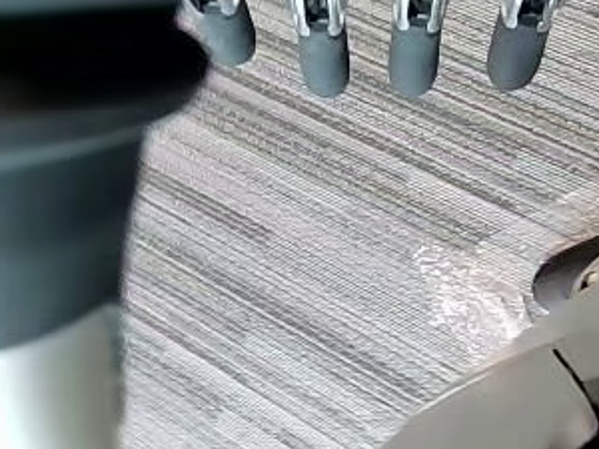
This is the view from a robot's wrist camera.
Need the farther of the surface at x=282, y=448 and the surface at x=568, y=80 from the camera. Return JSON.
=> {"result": "surface at x=282, y=448"}
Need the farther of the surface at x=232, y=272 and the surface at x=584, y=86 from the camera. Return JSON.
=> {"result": "surface at x=232, y=272"}
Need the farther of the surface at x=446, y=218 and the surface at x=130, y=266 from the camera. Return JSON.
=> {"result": "surface at x=130, y=266"}
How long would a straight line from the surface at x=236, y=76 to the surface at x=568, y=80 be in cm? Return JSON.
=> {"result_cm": 36.5}
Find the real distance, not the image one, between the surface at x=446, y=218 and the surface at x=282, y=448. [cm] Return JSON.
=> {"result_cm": 32.1}
